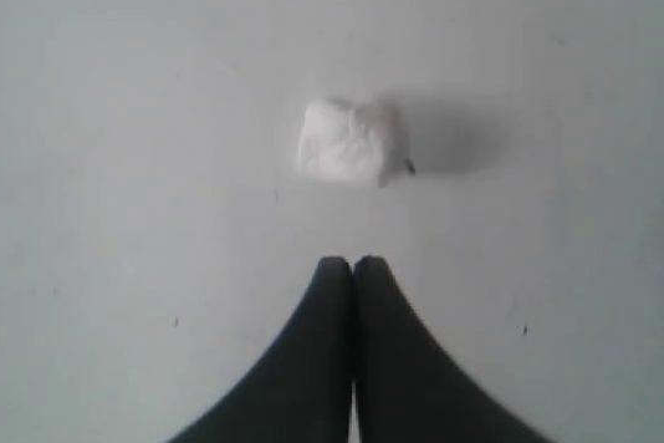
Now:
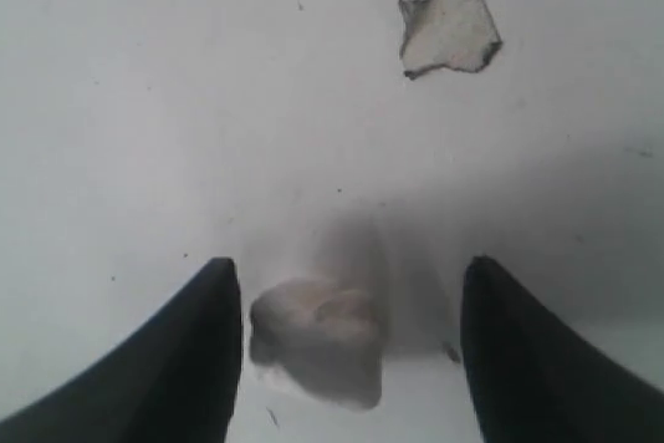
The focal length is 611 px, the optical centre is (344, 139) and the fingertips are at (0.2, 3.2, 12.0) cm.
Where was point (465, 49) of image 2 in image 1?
out of view
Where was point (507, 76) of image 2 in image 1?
out of view
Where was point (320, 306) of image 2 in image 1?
[356, 110]
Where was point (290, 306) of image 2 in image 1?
[335, 109]
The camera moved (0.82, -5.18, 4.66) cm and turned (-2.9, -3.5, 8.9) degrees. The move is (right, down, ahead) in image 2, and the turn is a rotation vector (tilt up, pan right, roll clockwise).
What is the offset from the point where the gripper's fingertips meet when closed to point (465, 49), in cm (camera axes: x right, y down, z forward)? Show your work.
Same point in image 1: out of view, so can't triangulate
Estimated depth ~ 12.9 cm
Right of the camera = (x - centre x) * depth / focal length = (465 - 344) * 12.9 / 611 = 2.6 cm
Down from the camera = (y - centre y) * depth / focal length = (49 - 139) * 12.9 / 611 = -1.9 cm
From the fingertips = (right, down, depth) - fingertips = (2.6, -1.9, 12.9) - (0.2, 3.2, 12.0) = (2.4, -5.1, 0.9) cm
Would the fingertips close on that exact spot? no
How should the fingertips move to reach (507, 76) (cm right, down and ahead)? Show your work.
Same point in image 1: out of view, so can't triangulate
Estimated depth ~ 12.9 cm
Right of the camera = (x - centre x) * depth / focal length = (507 - 344) * 12.9 / 611 = 3.4 cm
Down from the camera = (y - centre y) * depth / focal length = (76 - 139) * 12.9 / 611 = -1.3 cm
From the fingertips = (right, down, depth) - fingertips = (3.4, -1.3, 12.9) - (0.2, 3.2, 12.0) = (3.2, -4.5, 0.9) cm
Would the fingertips close on that exact spot? no
